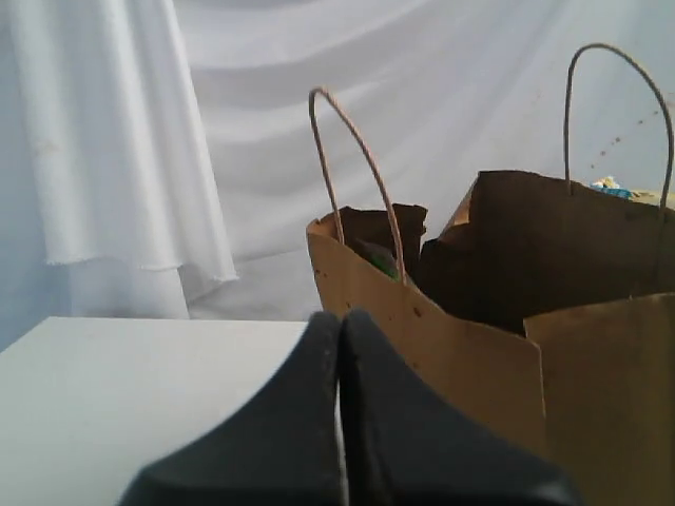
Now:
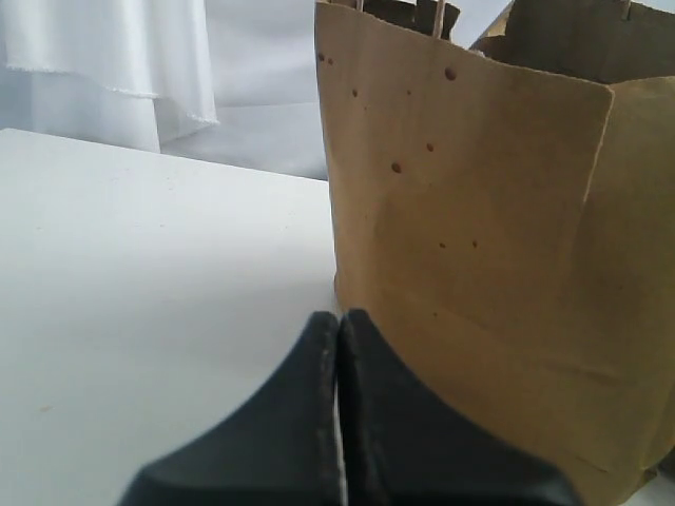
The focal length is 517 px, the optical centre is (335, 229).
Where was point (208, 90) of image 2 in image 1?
[225, 253]
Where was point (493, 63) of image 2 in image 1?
[446, 316]
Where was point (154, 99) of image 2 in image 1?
[178, 268]
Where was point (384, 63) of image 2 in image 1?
[367, 291]
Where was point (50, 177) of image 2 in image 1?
[90, 364]
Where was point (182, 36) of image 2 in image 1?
[199, 213]
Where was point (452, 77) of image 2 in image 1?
[420, 315]
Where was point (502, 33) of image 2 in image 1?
[467, 221]
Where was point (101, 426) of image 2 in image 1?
out of view
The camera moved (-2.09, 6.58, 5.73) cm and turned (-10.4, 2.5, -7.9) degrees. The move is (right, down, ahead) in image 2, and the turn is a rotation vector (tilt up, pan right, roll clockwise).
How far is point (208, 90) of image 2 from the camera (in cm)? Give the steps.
Match in image 1: (225, 253)
Lens distortion: small
With the camera's turn undone = (225, 253) rotated by (10.4, -2.5, 7.9) degrees = (204, 141)
Parallax in y = 141 − 90 = 51 px
Pixels from centre = 141 − 229 = -88 px
Depth = (focal length × move down − pixels from centre × move ahead) ÷ parallax = (517 × 6.58 − (-88) × 5.73) ÷ 51 = (3401.86 − (-504.24)) ÷ 51 = 3906.1 ÷ 51 = 76.6 cm
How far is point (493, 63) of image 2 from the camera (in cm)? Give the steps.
Match in image 1: (446, 316)
Lens distortion: small
With the camera's turn undone = (446, 316) rotated by (10.4, -2.5, 7.9) degrees = (415, 234)
Parallax in y = 234 − 63 = 171 px
Pixels from centre = 234 − 229 = 5 px
Depth = (focal length × move down − pixels from centre × move ahead) ÷ parallax = (517 × 6.58 − 5 × 5.73) ÷ 171 = (3401.86 − 28.65) ÷ 171 = 3373.21 ÷ 171 = 19.7 cm
